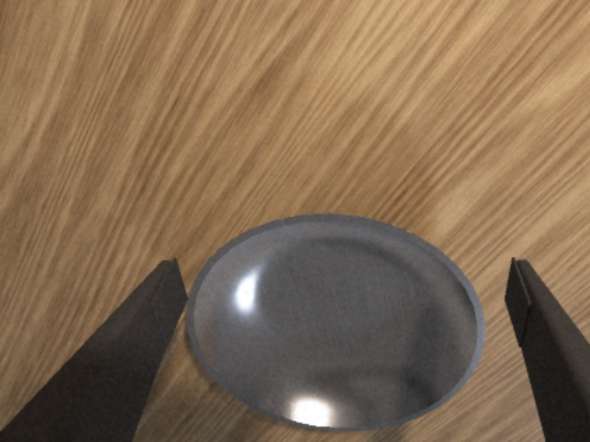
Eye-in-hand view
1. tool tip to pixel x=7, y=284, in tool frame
Should be 15.9cm left, 6.0cm down and 5.4cm forward.
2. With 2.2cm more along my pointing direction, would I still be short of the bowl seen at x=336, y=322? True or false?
True
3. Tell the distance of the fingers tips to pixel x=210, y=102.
About 8.2cm.
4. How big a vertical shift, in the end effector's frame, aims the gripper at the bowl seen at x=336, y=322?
You need 7.2cm down.
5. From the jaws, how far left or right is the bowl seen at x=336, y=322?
For the bowl seen at x=336, y=322: 0.7cm left.
